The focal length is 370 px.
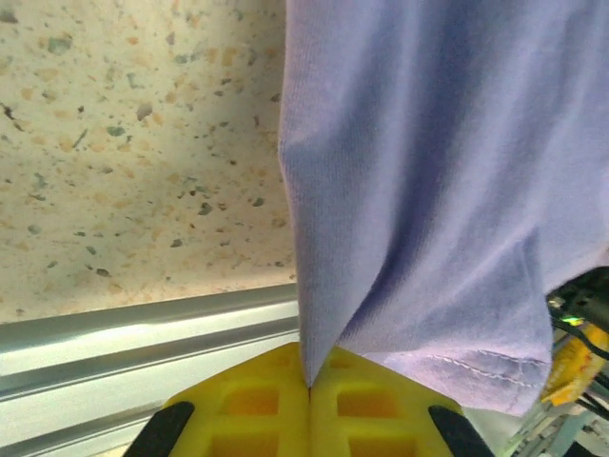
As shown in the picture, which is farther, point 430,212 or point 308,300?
point 430,212

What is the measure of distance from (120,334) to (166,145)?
0.060 meters

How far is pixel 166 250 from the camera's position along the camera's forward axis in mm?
105

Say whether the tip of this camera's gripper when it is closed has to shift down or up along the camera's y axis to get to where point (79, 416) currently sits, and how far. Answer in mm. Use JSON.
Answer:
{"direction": "down", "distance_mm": 26}

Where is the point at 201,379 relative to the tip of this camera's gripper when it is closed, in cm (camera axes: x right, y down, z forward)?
(-4.1, 2.4, 4.9)

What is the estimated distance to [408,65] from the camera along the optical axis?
9.2cm

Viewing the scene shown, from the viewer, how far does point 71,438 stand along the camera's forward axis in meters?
0.122

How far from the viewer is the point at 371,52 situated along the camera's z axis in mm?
84

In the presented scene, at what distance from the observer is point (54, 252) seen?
89mm

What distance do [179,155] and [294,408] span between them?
65mm

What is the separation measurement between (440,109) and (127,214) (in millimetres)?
88

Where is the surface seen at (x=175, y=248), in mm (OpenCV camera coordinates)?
(-37, 6, 107)

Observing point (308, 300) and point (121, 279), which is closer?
point (308, 300)

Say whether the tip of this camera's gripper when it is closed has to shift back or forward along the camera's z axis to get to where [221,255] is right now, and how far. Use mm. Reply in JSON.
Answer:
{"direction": "forward", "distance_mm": 24}

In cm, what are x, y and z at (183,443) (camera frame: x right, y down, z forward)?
(-1.8, 3.1, 5.4)

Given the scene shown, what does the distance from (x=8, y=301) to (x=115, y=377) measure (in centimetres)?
4.3

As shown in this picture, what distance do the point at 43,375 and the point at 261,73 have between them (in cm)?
10.3

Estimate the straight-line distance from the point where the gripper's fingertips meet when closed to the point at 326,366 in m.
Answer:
0.016

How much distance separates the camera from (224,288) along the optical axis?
0.125 m

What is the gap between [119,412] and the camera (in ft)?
0.417

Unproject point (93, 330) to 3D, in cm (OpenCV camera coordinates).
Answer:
(-6.1, 3.0, 10.6)

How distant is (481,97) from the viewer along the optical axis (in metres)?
0.100

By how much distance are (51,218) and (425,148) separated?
96 millimetres

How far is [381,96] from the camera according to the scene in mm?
87

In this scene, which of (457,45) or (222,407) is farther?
(457,45)
